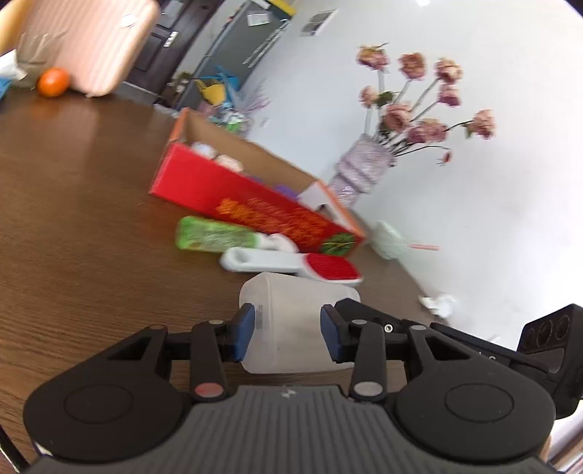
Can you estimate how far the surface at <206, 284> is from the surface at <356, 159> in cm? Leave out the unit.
62.6
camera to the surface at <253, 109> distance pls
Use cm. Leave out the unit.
217.4
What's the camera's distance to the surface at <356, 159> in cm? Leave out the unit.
73.4
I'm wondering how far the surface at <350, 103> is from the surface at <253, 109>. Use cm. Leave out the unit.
123.8
